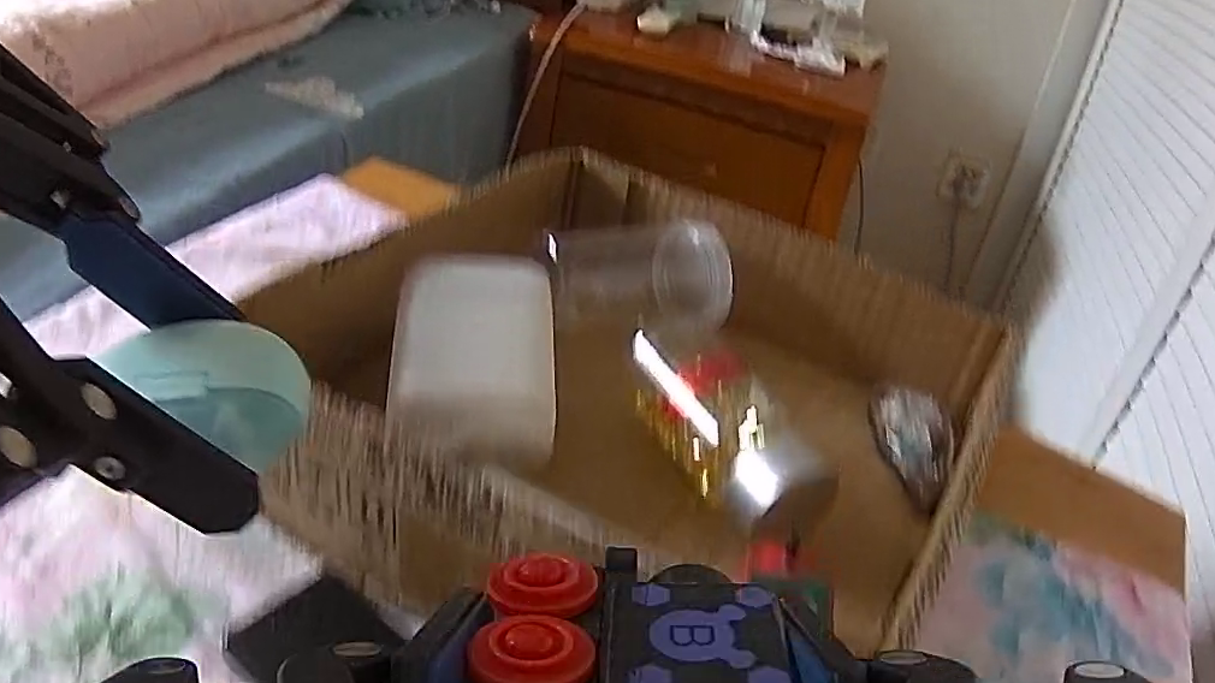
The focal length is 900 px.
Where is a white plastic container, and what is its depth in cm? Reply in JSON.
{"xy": [472, 370], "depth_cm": 32.2}
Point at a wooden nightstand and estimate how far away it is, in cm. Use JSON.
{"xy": [699, 111], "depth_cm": 113.5}
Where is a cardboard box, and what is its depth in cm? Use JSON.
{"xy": [412, 523], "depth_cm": 26.8}
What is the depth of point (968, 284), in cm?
155.2
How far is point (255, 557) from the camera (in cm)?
30.5
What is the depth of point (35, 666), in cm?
24.6
